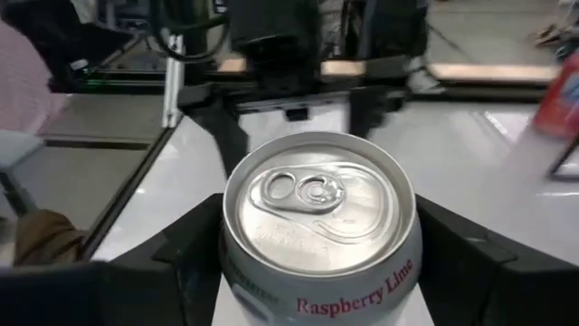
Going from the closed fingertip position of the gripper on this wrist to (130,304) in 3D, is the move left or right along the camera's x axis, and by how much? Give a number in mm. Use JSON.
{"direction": "left", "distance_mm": 37}

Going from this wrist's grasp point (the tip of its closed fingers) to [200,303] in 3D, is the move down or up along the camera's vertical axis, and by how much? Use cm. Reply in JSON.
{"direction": "down", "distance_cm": 1.9}

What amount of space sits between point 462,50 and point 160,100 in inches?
134.07

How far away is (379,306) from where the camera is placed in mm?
71

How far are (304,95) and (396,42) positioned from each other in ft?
1.046

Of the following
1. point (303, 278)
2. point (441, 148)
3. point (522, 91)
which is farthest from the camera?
point (522, 91)

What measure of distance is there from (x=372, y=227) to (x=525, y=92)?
1.972ft

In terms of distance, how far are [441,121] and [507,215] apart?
7.54 inches

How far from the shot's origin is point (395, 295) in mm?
74

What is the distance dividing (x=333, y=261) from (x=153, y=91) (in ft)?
1.835

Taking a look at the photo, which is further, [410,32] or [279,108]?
[410,32]

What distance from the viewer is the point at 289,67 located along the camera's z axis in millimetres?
220

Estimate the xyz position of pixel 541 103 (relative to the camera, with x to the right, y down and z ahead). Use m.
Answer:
(0.380, -0.089, 0.435)

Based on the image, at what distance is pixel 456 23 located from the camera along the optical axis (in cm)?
379.9

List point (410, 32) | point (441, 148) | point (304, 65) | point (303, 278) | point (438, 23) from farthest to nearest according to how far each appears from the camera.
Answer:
point (438, 23) → point (410, 32) → point (441, 148) → point (304, 65) → point (303, 278)

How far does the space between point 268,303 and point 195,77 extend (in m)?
0.517

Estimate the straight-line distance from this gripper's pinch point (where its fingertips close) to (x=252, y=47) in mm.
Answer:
130

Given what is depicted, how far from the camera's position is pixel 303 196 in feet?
0.268

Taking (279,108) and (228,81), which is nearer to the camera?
(279,108)

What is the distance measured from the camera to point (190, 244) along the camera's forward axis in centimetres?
7.0

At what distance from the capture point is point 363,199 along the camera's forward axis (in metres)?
0.080

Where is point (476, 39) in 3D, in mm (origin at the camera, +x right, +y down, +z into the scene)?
(2138, -1406, 3307)

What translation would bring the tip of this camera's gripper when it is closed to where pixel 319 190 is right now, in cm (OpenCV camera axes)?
(-0.2, -1.1, -2.7)

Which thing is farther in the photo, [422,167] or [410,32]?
[410,32]

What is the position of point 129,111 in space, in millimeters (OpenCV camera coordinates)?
(-294, -94, 538)

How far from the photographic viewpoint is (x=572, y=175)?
360 millimetres

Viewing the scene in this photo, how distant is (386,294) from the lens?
7.1 centimetres
